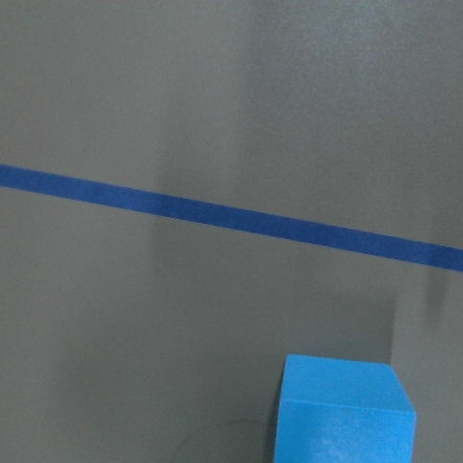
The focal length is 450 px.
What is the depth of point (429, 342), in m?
0.208
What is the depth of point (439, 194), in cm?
20.1
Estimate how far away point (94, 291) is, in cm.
21.0
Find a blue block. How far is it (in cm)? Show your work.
Pixel: (345, 410)
Endpoints: (279, 408), (415, 420)
Size in pixels = sqrt((415 - 279)^2 + (420 - 408)^2) = 137 px
Actual size: about 4.9 cm
Depth = focal length * actual size / size in pixels = 450 * 4.9 / 137 = 16.1 cm
